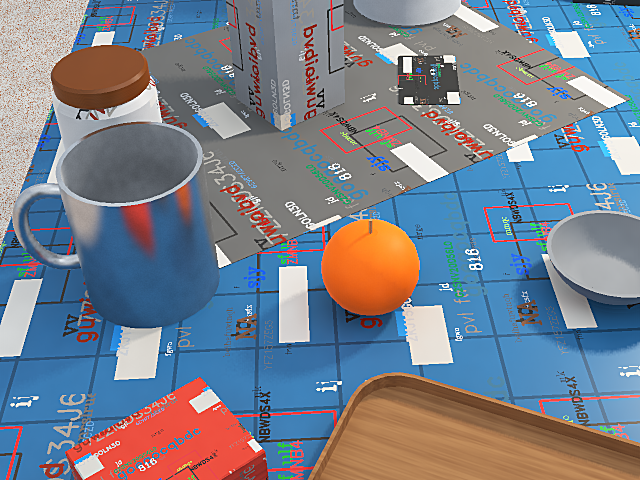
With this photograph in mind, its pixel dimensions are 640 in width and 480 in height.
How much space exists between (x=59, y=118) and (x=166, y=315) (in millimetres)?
153

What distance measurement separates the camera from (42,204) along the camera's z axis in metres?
0.688

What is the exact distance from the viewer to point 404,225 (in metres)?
0.655

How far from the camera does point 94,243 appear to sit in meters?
0.541

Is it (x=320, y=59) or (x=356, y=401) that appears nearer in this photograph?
(x=356, y=401)

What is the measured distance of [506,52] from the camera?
2.770ft

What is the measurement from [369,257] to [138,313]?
0.503 ft

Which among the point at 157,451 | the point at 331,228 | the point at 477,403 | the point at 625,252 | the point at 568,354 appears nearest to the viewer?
the point at 157,451

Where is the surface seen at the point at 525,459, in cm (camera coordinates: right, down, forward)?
(11.3, 12.1, 49.3)

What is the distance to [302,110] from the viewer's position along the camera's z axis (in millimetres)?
756

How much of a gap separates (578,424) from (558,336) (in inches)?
3.18

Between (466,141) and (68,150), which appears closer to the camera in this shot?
(68,150)

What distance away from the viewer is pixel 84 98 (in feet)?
1.903

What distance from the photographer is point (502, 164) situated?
709 millimetres

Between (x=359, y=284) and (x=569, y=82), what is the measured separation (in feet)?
1.186

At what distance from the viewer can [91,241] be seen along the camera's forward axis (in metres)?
0.541

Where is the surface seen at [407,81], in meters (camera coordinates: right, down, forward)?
(0.079, -0.143, 0.808)
